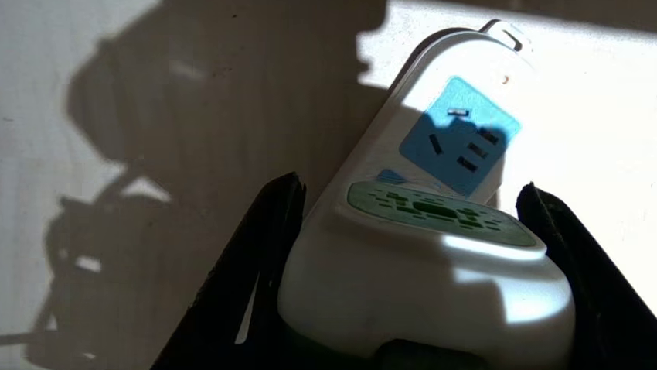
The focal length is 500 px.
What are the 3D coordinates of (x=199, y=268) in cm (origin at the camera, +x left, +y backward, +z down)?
(6.2, -24.6, 4.1)

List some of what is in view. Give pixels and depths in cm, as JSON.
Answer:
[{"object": "power strip", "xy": [447, 130], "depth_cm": 18.1}]

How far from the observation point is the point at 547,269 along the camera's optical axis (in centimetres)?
8.1

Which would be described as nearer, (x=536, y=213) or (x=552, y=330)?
(x=552, y=330)

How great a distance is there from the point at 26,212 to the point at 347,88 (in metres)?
0.156

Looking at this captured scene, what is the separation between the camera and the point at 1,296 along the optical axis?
253 mm

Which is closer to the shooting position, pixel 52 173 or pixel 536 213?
pixel 536 213

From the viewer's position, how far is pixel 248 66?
211 mm

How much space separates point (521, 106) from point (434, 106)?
0.032 metres

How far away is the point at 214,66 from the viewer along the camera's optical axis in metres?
0.211

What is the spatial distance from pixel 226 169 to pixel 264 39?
59 mm

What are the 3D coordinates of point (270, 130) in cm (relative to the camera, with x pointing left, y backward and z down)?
(2.4, -22.0, -2.3)

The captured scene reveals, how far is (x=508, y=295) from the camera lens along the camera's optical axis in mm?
75

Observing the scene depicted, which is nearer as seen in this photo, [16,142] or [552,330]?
[552,330]

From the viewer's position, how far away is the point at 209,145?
223 mm

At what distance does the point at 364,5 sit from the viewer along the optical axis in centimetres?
19.9

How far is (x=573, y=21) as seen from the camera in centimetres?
19.5
